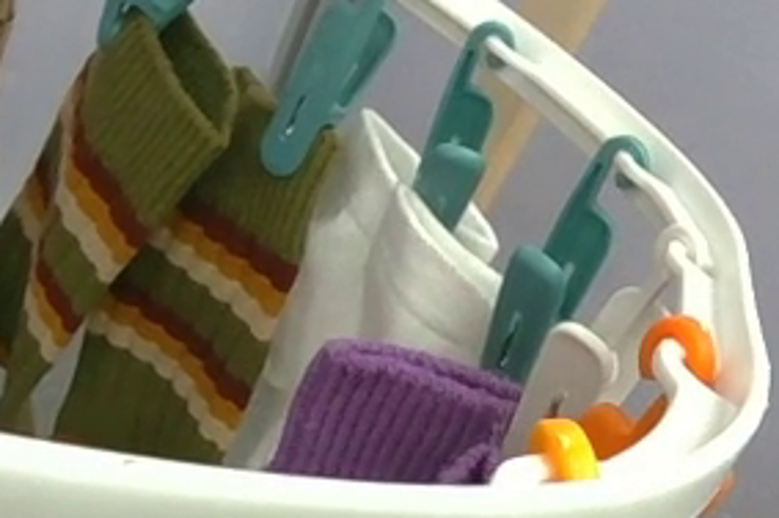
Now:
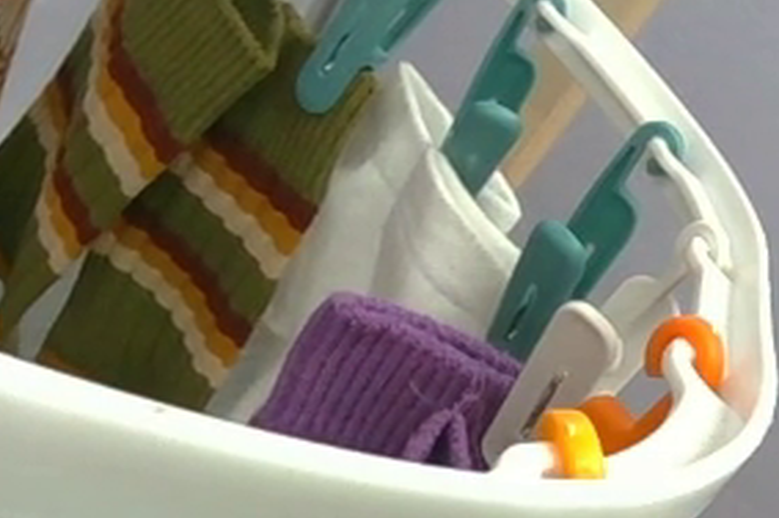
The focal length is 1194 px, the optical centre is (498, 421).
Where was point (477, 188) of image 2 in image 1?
[452, 224]
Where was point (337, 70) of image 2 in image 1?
[297, 133]
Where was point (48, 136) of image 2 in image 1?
[31, 228]
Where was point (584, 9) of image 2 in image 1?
[531, 39]
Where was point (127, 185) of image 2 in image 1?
[103, 271]
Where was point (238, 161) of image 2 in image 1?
[216, 230]
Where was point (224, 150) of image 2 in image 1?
[201, 221]
